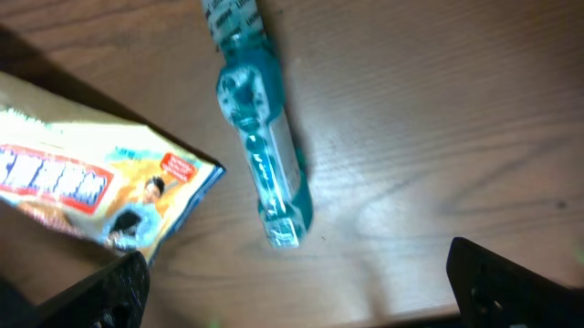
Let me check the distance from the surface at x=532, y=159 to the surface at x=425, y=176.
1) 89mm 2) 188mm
1)
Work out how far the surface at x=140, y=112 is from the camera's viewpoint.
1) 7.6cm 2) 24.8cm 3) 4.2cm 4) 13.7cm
2)
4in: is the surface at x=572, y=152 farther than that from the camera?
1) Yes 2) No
1)
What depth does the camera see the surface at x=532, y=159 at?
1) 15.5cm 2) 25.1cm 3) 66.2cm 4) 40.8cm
2)
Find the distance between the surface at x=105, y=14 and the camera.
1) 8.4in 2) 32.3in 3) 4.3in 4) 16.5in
1)
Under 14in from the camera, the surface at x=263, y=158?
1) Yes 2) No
1)
